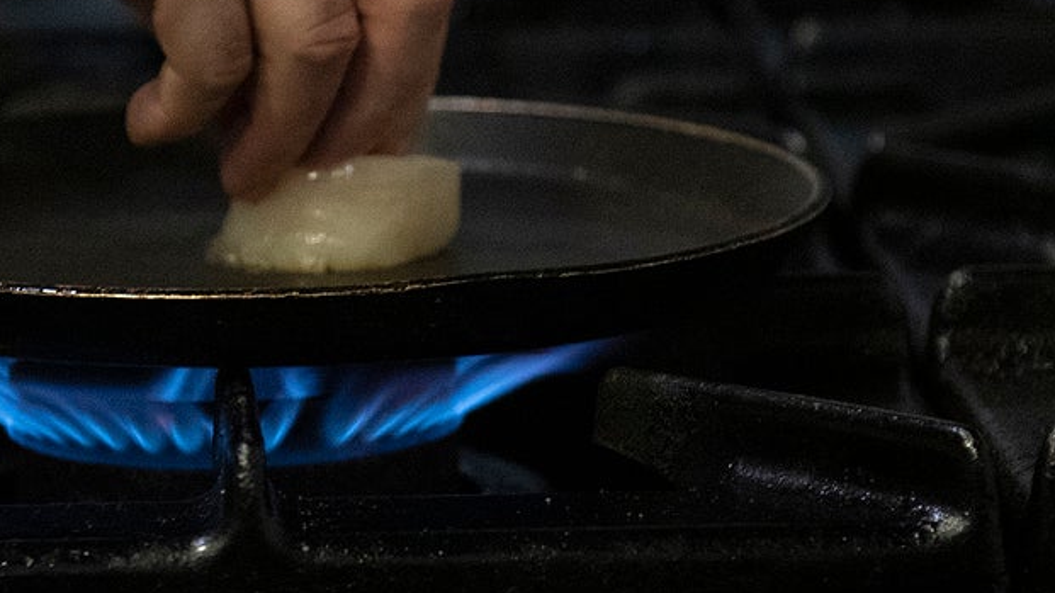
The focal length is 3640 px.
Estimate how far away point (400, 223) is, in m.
0.839
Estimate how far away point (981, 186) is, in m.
0.878
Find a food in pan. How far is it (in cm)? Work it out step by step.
Location: (345, 216)
Edge pixels: (211, 245), (461, 194)
Apparent size = √((461 - 211)² + (245 - 194)²) = 255 px
True size ≈ 5.9 cm
Depth = focal length · true size / apparent size = 3640 · 5.9 / 255 = 84.2 cm
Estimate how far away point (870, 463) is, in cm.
73.4
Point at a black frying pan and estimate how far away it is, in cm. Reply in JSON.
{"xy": [158, 211], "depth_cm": 90.8}
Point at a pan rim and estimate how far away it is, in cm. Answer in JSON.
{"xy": [332, 288], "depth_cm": 74.4}
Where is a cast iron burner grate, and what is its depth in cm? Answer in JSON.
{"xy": [218, 532], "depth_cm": 70.5}
